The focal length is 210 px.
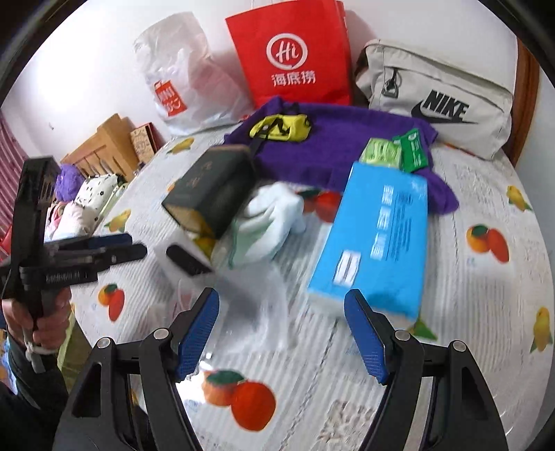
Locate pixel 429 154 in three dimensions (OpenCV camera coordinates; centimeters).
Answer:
(22.1, -12.3, 24.8)

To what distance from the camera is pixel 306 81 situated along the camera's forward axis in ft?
1.175

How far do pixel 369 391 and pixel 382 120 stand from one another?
16.37 inches

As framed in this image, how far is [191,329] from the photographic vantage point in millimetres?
77

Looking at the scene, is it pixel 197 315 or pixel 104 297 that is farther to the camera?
pixel 104 297

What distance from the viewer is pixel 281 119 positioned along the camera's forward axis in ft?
1.238

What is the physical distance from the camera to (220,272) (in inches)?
9.03

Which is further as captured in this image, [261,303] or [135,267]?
[135,267]

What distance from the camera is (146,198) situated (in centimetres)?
37.4

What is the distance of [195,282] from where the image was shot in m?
0.201

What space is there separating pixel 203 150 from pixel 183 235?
27.1 cm

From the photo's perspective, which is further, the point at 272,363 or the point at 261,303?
the point at 261,303

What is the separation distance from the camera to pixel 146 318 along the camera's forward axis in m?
0.219

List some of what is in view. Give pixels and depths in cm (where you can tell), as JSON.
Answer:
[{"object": "dark green box", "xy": [215, 187], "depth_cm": 23.8}, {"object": "fruit-printed tablecloth", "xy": [486, 295]}, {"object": "red paper bag", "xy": [295, 59], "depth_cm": 32.1}, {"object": "white plastic bag", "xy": [180, 76], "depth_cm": 32.2}]

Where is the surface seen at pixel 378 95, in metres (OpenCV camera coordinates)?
(0.186, -0.269, 0.314)

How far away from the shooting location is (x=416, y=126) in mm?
288

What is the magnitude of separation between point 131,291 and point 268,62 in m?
0.493

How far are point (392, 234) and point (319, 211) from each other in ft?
0.388
